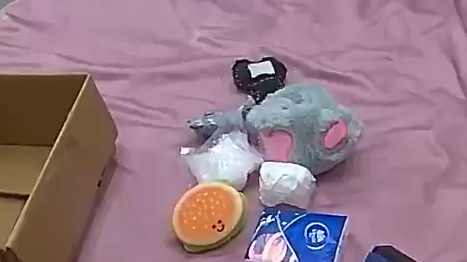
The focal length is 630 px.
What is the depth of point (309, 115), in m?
0.49
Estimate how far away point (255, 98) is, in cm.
62.2
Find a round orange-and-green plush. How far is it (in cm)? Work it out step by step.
Pixel: (208, 217)
Edge pixels: (174, 232), (242, 198)
Apparent size = sqrt((242 - 174)**2 + (232 - 198)**2) = 76 px
Real size ~ 6.0 cm
Distance from the camera = focal length * real size / apparent size = 630 * 6.0 / 76 = 49.7 cm
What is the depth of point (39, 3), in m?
0.82
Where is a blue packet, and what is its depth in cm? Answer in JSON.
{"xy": [297, 243], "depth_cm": 45.0}
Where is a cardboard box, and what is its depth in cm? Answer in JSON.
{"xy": [3, 175], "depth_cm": 59.6}
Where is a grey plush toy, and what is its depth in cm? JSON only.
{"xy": [297, 122], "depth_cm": 49.5}
